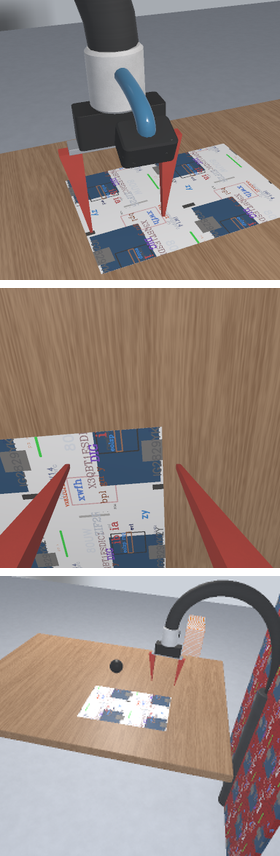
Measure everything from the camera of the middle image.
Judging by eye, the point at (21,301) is 17 cm from the camera.
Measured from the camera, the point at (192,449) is 23 cm away.
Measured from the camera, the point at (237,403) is 21 cm away.
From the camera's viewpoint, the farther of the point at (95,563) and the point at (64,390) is the point at (95,563).
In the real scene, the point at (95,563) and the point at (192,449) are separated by 20 cm, point to point.
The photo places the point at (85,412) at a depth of 21 cm.
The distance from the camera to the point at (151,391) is 20 cm.
